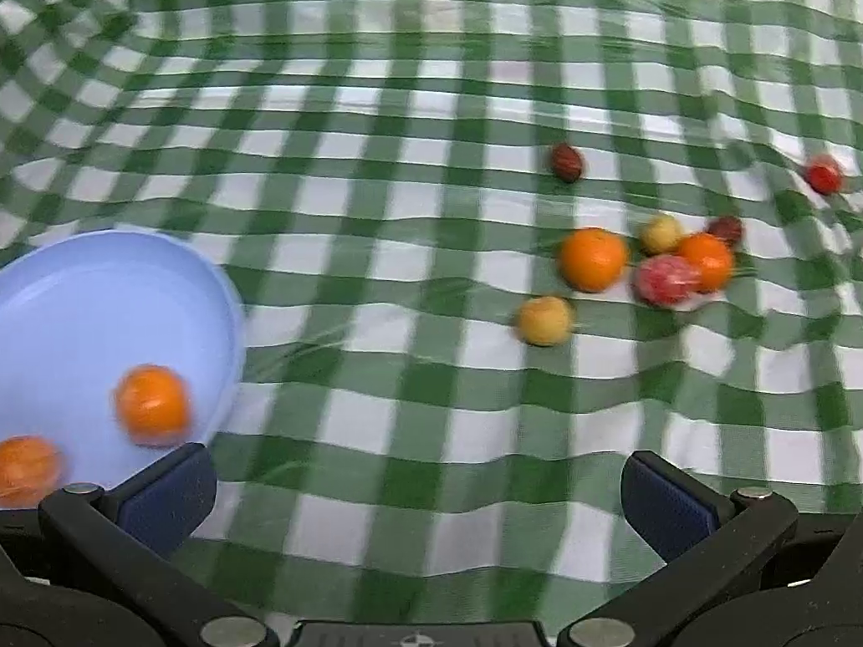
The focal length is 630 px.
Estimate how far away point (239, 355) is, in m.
0.297
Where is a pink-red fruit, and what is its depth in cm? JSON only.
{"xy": [666, 278], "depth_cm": 34.1}
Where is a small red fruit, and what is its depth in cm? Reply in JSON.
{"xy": [823, 174], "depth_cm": 41.2}
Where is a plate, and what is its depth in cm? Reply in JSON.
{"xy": [89, 298], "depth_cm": 34.7}
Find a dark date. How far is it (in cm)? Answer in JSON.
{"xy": [567, 160], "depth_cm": 41.6}
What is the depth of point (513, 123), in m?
0.469
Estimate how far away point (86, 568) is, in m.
0.068
